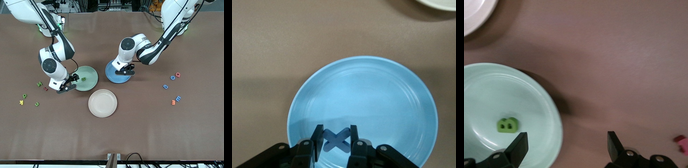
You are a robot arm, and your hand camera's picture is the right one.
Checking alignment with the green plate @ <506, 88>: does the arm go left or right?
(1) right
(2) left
2
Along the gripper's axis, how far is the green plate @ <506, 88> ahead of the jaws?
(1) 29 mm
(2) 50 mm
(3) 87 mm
2
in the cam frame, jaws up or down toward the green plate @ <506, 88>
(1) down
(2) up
2
